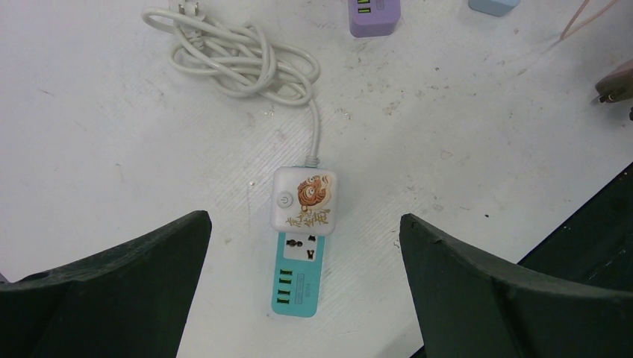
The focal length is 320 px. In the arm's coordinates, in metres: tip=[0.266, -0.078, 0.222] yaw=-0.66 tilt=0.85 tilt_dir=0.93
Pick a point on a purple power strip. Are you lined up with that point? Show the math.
Purple power strip: at (372, 22)
Spot straight below the gripper: (313, 198)
Error right in the picture ~ 0.056 m
Error up in the picture ~ 0.174 m
Picture right, in the arm's axes = (cos(yaw), sin(yaw)) = (cos(-0.66), sin(-0.66)) = (0.790, -0.613)
Picture up, in the arm's axes = (-sin(yaw), cos(yaw)) = (0.613, 0.790)
Move = error right * picture right + error up * picture up = 0.056 * (0.790, -0.613) + 0.174 * (0.613, 0.790) = (0.151, 0.103) m
Target = tip + move = (0.266, -0.078) + (0.151, 0.103) = (0.417, 0.025) m
Length of the move = sqrt(0.151**2 + 0.103**2) = 0.183 m
Lined up (within 0.02 m)? 0.183 >= 0.02, so no
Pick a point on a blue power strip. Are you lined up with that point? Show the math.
Blue power strip: at (297, 272)
Spot straight below the gripper: (313, 198)
Error right in the picture ~ -0.018 m
Error up in the picture ~ -0.085 m
Picture right, in the arm's axes = (cos(yaw), sin(yaw)) = (cos(-0.66), sin(-0.66)) = (0.790, -0.613)
Picture up, in the arm's axes = (-sin(yaw), cos(yaw)) = (0.613, 0.790)
Move = error right * picture right + error up * picture up = -0.018 * (0.790, -0.613) + (-0.085) * (0.613, 0.790) = (-0.066, -0.056) m
Target = tip + move = (0.266, -0.078) + (-0.066, -0.056) = (0.200, -0.134) m
Length of the move = sqrt((-0.066)**2 + (-0.056)**2) = 0.087 m
Lined up (within 0.02 m)? 0.087 >= 0.02, so no
